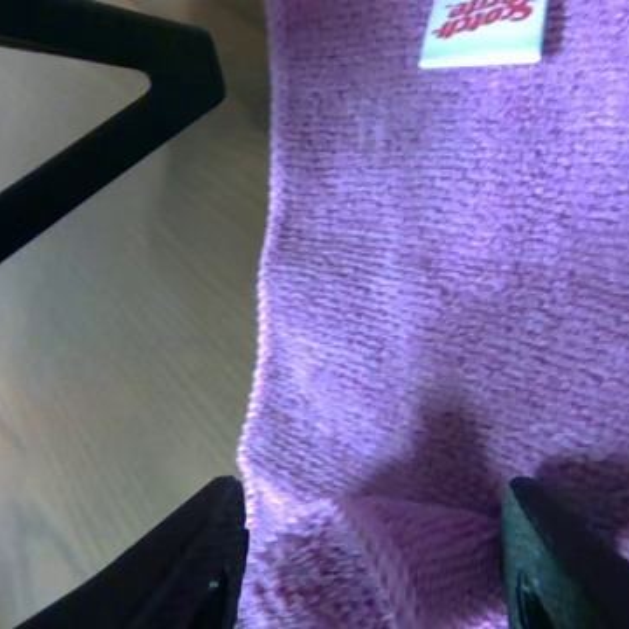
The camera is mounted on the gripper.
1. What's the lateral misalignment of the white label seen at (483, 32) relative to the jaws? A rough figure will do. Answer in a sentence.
My estimate is 2 centimetres right.
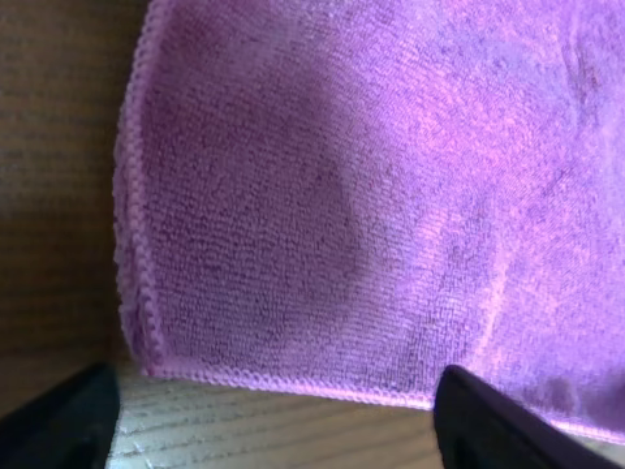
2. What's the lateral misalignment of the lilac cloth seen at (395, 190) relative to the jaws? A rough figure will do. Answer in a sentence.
My estimate is 4 centimetres right.
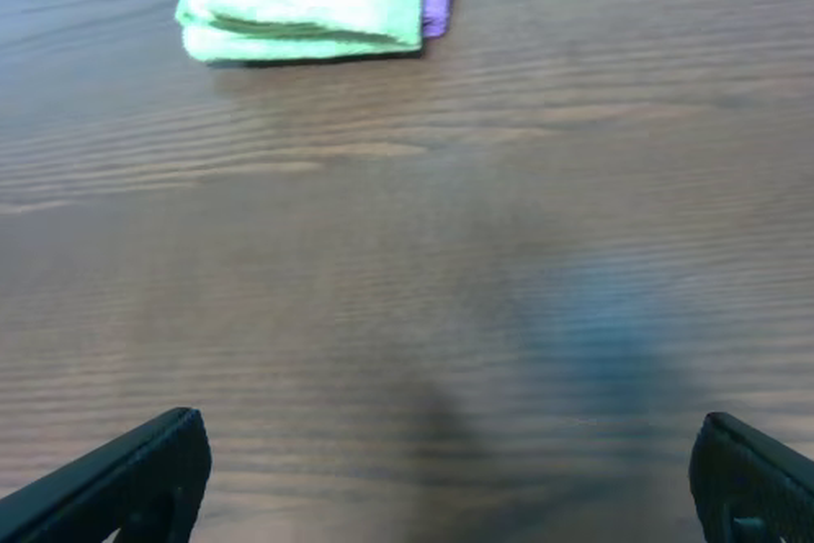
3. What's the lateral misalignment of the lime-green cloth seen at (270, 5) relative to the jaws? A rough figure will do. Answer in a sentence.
My estimate is 11 centimetres left.
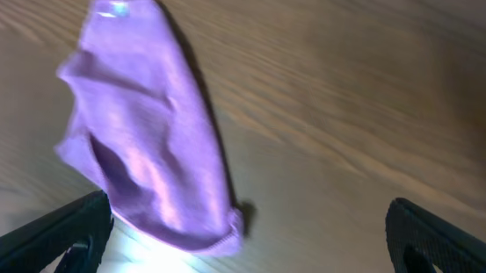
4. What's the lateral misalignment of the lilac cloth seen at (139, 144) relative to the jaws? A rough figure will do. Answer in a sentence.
My estimate is 13 centimetres left.
